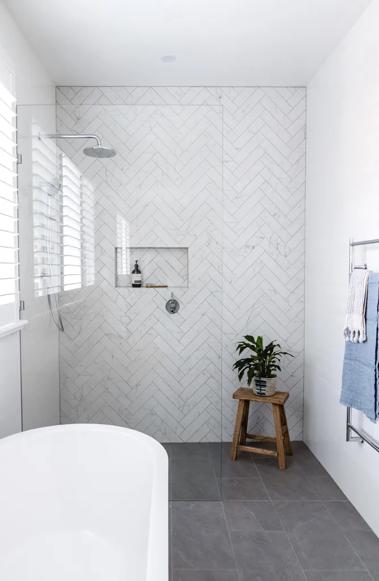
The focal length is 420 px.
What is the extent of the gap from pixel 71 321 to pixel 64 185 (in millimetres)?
738

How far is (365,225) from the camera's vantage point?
230cm

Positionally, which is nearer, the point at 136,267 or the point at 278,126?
the point at 136,267

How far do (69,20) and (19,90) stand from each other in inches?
18.7

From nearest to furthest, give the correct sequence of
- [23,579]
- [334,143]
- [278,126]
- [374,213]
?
[23,579]
[374,213]
[334,143]
[278,126]

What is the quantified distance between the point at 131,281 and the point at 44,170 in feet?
2.53

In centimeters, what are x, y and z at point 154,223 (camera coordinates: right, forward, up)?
(-19, 229, 37)

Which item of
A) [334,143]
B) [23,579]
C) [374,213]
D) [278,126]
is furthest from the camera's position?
[278,126]

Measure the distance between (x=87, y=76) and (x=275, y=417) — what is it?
278 centimetres

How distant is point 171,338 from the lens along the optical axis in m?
2.36

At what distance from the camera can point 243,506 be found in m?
2.47

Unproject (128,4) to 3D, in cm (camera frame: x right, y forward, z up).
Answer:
(-32, 220, 149)

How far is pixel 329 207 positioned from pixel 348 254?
0.44 meters

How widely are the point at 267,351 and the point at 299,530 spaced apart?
116 cm

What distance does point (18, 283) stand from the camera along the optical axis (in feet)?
7.55

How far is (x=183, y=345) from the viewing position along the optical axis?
237 centimetres

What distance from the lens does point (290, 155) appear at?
130 inches

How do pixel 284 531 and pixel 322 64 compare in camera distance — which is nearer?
pixel 284 531

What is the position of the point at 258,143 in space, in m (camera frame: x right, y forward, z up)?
(0.54, 3.29, 1.15)

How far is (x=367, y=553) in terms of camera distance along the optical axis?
2.03m

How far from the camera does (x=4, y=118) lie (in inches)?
84.6

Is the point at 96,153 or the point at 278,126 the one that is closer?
the point at 96,153

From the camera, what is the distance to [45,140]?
2289 mm
